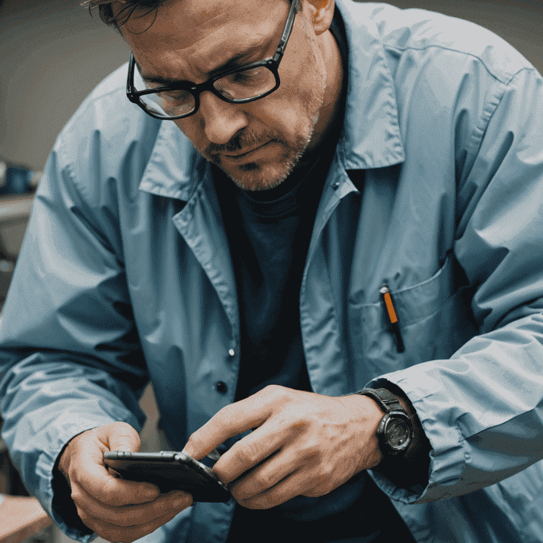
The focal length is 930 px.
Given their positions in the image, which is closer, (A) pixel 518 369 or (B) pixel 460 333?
(A) pixel 518 369

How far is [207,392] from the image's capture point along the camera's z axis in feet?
4.21

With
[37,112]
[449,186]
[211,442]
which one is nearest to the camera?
[211,442]

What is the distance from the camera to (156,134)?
1357 mm

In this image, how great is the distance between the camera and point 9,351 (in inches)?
53.0

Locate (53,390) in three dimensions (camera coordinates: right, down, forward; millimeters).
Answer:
(-290, 159, 1236)

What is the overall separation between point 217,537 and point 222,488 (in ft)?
1.18

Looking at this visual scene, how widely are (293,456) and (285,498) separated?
0.19 feet

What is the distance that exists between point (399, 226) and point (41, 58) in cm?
276

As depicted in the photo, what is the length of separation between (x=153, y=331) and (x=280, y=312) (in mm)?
181

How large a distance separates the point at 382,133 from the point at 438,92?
0.09 m

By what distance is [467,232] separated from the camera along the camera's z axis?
118 centimetres

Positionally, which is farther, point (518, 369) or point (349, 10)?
point (349, 10)

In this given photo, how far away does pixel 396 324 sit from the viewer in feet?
3.98

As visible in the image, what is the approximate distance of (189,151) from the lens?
132 cm

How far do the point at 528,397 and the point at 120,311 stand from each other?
615mm

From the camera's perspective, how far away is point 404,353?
1225 mm

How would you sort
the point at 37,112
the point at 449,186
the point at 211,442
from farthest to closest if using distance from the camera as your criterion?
the point at 37,112 → the point at 449,186 → the point at 211,442

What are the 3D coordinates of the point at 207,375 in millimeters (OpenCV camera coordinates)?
(-88, 143, 1282)

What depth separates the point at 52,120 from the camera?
366cm

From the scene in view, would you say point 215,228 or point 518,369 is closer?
point 518,369

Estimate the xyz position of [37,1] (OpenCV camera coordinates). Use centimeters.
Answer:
(-90, -103, 364)

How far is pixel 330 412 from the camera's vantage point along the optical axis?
96cm
